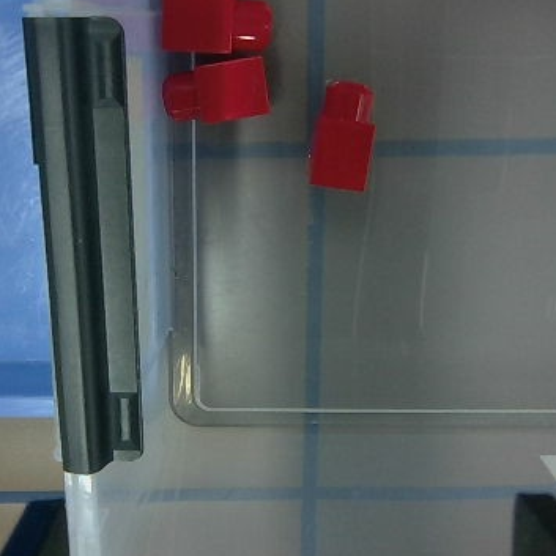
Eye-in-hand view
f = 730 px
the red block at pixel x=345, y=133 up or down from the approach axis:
up
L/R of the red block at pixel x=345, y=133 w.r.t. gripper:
right
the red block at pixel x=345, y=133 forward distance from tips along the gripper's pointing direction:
245mm
